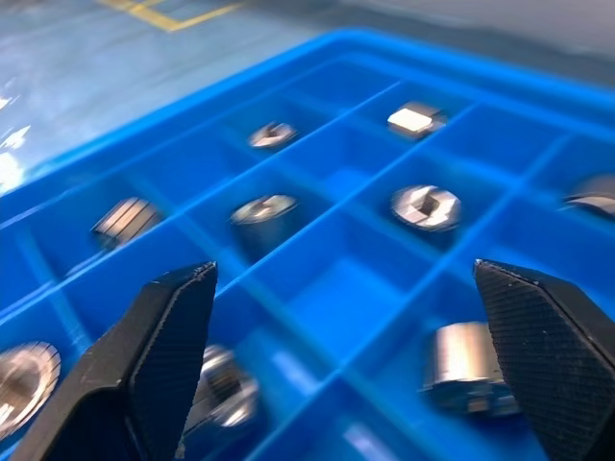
Q1. I want to know how far the spot at pixel (391, 206) is from the camera. Give it in inches. Round it.
A1. 7 inches.

Q2. Is it the spot at pixel (333, 216) or the spot at pixel (311, 446) that's closer to the camera?
A2. The spot at pixel (311, 446).

Q3. What's the camera's distance to the spot at pixel (409, 216) (inches)? Round it.
A3. 7 inches.

